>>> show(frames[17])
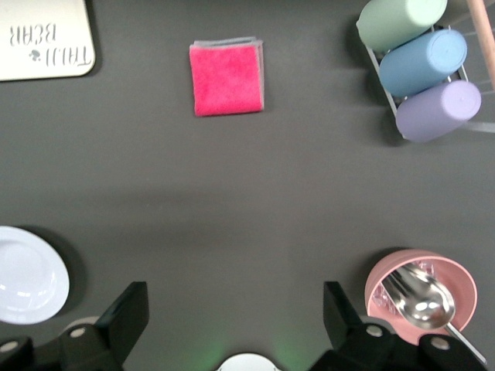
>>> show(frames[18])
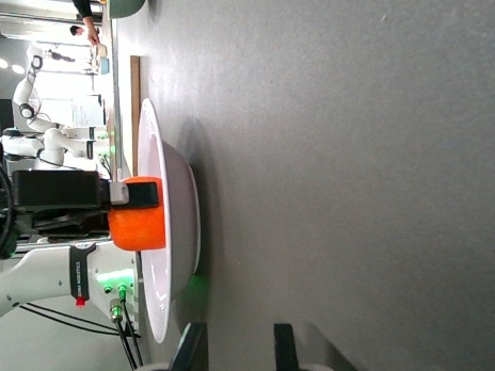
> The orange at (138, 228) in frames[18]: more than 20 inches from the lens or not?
nope
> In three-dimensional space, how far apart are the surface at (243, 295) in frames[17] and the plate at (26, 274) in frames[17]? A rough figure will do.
18 inches
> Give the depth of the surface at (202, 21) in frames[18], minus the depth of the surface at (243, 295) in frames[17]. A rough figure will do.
-13 inches
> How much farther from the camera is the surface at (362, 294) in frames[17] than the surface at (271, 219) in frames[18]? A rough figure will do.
17 inches
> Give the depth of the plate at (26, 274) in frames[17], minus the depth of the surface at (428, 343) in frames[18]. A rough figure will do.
21 inches
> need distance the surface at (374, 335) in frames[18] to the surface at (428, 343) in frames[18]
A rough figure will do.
1 inch
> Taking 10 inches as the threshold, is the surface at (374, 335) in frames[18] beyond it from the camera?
nope
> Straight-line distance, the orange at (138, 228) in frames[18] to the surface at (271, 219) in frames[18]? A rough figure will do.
7 inches
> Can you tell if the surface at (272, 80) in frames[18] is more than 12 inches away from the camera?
nope
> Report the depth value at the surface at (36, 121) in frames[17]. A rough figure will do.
22 inches
